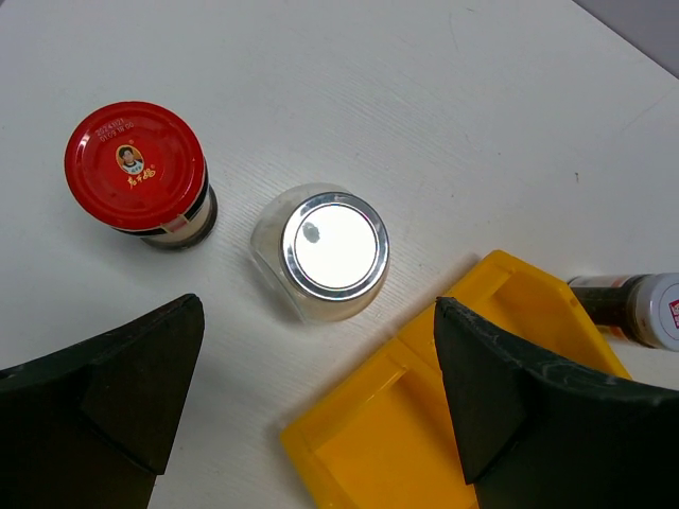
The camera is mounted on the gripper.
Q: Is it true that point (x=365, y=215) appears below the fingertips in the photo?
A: No.
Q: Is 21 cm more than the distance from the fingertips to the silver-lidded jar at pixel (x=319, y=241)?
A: Yes
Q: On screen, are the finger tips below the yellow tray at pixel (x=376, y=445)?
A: No.
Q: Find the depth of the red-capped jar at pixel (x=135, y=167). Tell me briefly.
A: About 20.5 cm.
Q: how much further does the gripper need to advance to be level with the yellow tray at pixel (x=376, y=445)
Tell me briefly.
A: I'd say 1.8 cm.
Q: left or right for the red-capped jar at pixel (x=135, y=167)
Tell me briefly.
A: left
